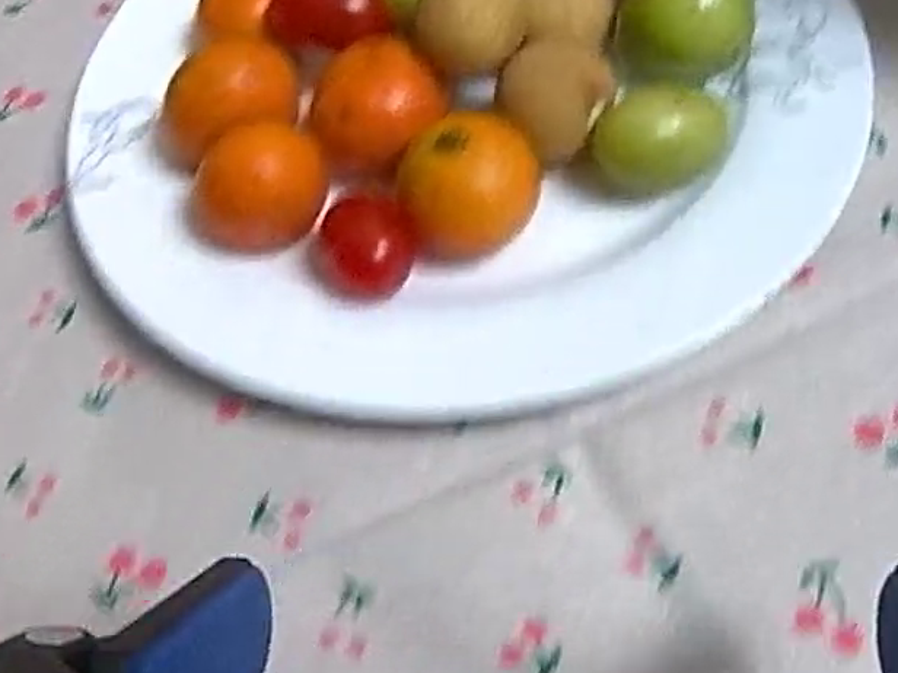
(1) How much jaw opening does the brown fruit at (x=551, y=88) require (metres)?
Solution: 0.026 m
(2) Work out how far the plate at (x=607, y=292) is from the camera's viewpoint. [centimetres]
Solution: 22.9 cm
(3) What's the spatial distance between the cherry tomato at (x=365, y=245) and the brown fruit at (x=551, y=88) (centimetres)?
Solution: 5.5 cm
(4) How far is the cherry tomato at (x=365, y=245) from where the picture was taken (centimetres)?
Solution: 22.6 cm
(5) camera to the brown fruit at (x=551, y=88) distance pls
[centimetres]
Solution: 23.9 cm
